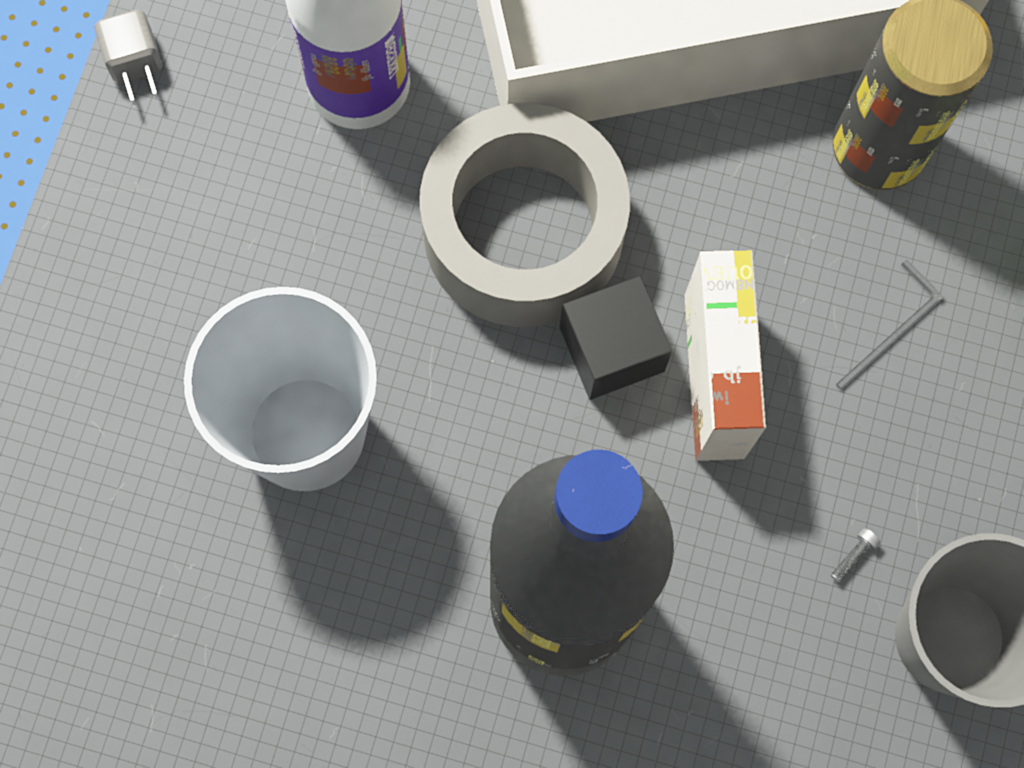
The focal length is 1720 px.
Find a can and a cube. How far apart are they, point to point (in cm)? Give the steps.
Can: at (911, 91), depth ≈ 82.5 cm
Cube: at (615, 337), depth ≈ 87.9 cm
Gap in the image plane ≈ 18.2 cm
Depth gap = 87.9 - 82.5 = 5.4 cm
Straight-line distance = √(gap in the image plane² + depth gap²) = √(18.2² + 5.4²) = 19.0 cm
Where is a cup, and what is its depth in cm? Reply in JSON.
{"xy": [968, 621], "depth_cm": 88.4}
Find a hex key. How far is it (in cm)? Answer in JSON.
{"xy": [900, 329], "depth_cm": 92.3}
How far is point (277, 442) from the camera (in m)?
0.903
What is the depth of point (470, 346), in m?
0.922
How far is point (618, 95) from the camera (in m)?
0.929
